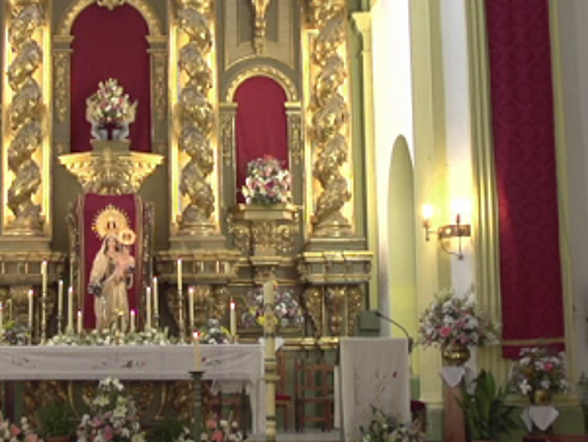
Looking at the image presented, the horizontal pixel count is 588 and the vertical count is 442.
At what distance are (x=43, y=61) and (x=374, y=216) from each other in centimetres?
507

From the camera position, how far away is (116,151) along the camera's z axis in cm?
1866

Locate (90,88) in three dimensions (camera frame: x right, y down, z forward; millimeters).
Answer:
(-2882, -1881, 19656)

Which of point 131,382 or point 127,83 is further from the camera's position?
point 127,83

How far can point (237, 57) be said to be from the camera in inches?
784

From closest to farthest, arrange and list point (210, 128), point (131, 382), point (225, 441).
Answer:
point (225, 441)
point (131, 382)
point (210, 128)

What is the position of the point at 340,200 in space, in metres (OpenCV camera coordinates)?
(0.63, -0.28, 19.45)

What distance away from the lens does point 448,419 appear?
47.0 feet

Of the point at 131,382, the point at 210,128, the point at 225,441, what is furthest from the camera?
the point at 210,128

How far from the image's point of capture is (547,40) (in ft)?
48.6

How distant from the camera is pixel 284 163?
19.8 metres

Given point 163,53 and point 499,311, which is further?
point 163,53

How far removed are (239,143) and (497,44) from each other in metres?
5.87

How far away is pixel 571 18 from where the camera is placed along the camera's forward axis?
15.4 m

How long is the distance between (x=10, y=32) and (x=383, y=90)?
205 inches

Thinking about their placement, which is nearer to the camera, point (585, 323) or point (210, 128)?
point (585, 323)

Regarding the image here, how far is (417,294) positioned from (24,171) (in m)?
5.60

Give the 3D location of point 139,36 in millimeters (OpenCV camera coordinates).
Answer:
(-2205, -2655, 19873)

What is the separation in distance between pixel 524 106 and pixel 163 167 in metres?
6.40

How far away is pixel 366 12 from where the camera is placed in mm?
19763

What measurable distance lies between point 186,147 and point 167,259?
1.59 meters

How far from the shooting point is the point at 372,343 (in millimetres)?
14925

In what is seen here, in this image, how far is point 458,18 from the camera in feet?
49.2
